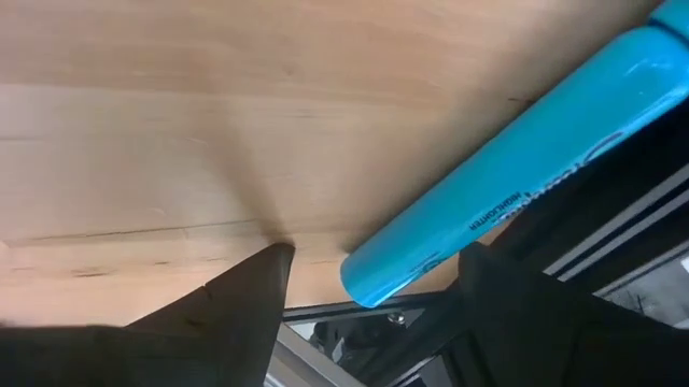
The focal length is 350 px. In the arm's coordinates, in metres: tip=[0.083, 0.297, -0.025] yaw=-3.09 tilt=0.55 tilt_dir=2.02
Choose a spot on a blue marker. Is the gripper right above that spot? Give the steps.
Blue marker: at (517, 183)
Going straight down, the gripper lands at: (375, 255)
Error right in the image ≈ 0.031 m
Error up in the image ≈ 0.033 m
Image right, in the arm's axes = (cos(yaw), sin(yaw)) = (cos(-3.09), sin(-3.09)) = (-0.999, -0.052)
Image up, in the arm's axes = (-sin(yaw), cos(yaw)) = (0.052, -0.999)
Move = error right · image right + error up · image up = 0.031 · (-0.999, -0.052) + 0.033 · (0.052, -0.999) = (-0.029, -0.035) m
Goal = tip + move = (0.083, 0.297) + (-0.029, -0.035) = (0.054, 0.262) m
Distance to move = √((-0.029)² + (-0.035)²) = 0.045 m
Lined up (within 0.02 m)? 0.045 ≥ 0.02, so no
